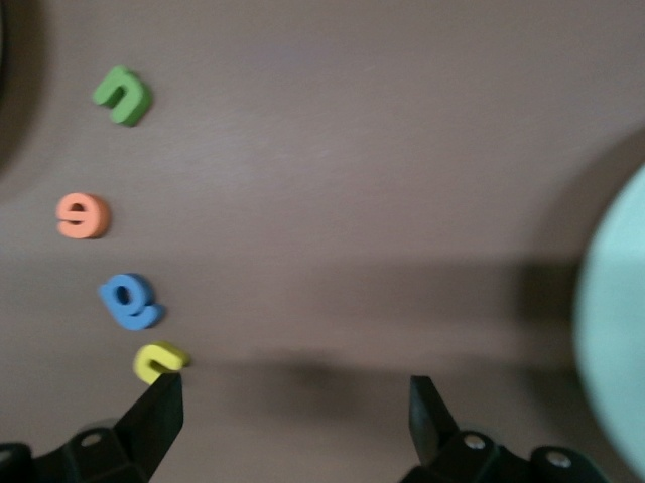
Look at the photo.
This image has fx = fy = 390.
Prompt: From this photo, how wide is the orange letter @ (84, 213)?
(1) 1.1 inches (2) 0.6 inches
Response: (1) 1.1 inches

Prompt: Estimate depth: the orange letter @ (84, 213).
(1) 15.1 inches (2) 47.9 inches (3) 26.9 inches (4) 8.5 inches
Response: (4) 8.5 inches

